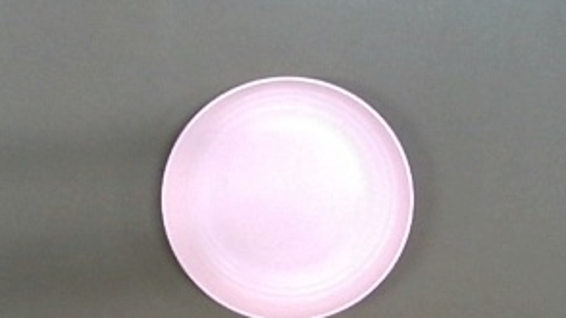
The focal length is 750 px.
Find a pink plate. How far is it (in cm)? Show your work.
Pixel: (289, 197)
Edges: (162, 199), (412, 199)
Apparent size = 412 - 162 = 250 px
Actual size: about 19.7 cm
Depth = focal length * actual size / apparent size = 750 * 19.7 / 250 = 59.1 cm
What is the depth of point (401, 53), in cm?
59.0
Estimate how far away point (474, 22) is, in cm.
58.6
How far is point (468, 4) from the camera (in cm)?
58.4
